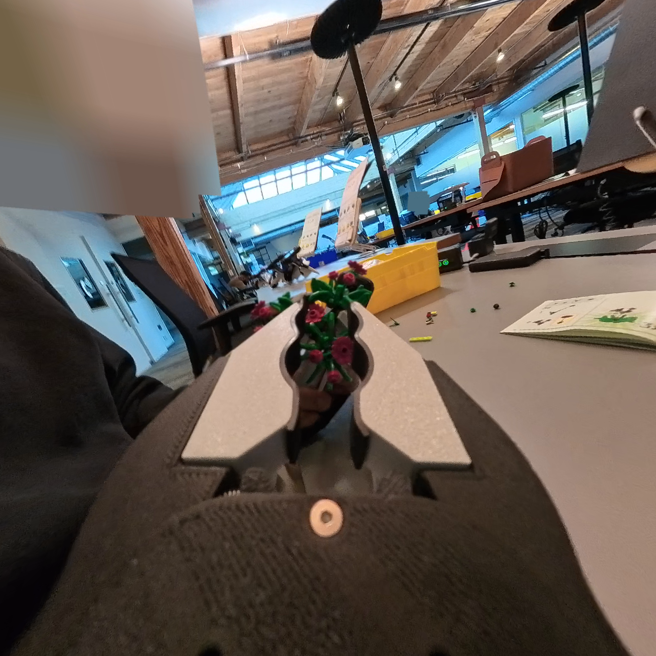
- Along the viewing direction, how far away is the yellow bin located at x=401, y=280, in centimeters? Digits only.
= 60.0
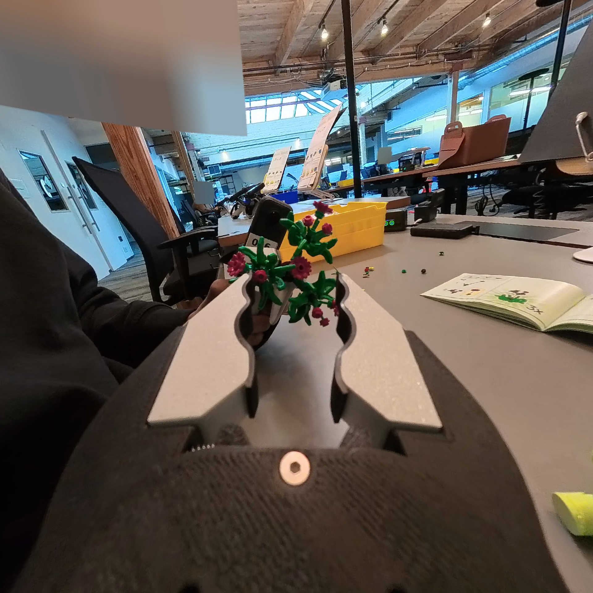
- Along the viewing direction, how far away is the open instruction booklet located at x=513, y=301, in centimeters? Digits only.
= 28.0
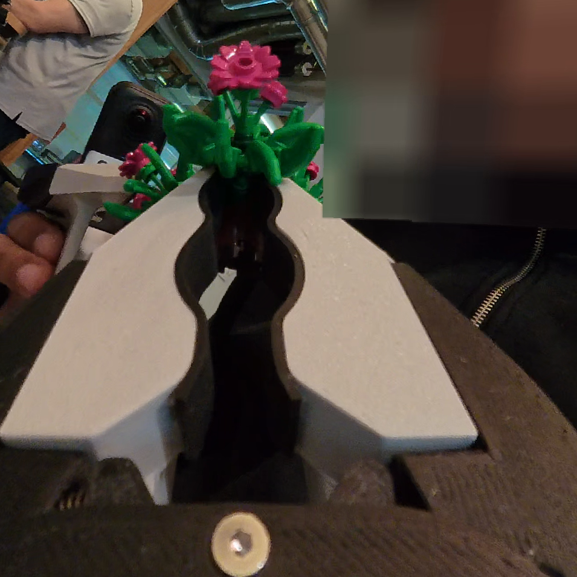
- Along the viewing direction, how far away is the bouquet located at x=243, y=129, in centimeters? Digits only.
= 11.6
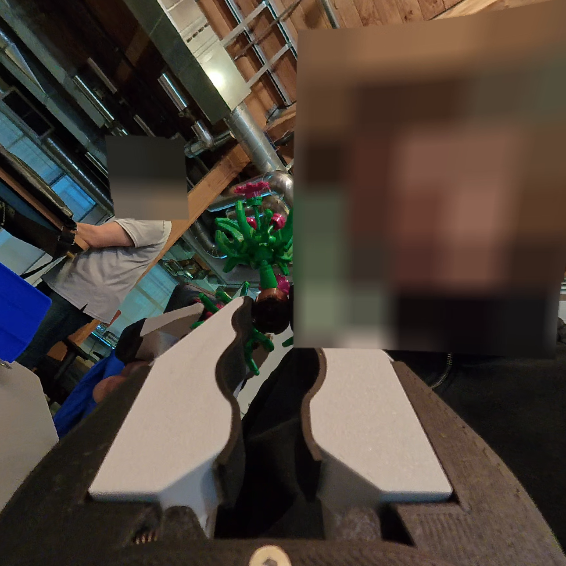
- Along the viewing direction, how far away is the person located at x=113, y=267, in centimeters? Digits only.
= 179.0
